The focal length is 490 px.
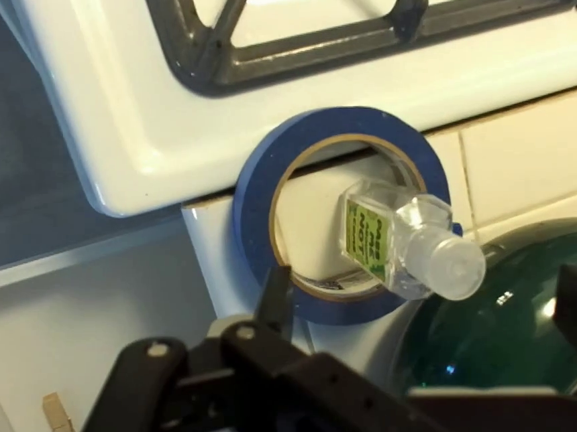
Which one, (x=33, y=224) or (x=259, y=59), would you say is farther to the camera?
(x=33, y=224)

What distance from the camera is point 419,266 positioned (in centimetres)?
18.0

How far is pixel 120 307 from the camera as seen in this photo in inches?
16.70

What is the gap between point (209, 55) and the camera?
8.72 inches

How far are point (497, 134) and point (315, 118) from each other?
115 mm

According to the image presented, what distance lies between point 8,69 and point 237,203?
1008 mm

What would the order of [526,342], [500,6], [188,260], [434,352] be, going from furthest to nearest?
[188,260]
[500,6]
[434,352]
[526,342]

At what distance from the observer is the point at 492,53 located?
0.865ft

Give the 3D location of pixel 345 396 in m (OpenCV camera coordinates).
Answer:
(0.010, 0.032, 0.086)

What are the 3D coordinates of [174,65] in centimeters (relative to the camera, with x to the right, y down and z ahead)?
(-5.1, -6.8, 23.0)

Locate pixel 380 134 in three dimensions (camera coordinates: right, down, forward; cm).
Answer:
(4.4, -3.9, 23.2)

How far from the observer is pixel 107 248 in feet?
1.142

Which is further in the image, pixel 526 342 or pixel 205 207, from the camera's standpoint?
pixel 205 207

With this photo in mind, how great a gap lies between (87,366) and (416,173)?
0.330 metres

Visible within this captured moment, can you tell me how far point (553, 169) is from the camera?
11.14 inches

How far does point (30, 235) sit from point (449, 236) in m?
1.116

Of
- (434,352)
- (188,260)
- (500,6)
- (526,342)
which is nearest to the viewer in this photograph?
(526,342)

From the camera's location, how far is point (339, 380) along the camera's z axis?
0.090 metres

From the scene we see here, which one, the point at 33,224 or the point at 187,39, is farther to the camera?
the point at 33,224

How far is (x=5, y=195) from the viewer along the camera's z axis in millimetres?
1088

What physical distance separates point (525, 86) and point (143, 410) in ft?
0.862

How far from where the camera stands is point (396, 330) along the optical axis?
0.280m

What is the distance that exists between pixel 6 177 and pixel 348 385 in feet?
3.807
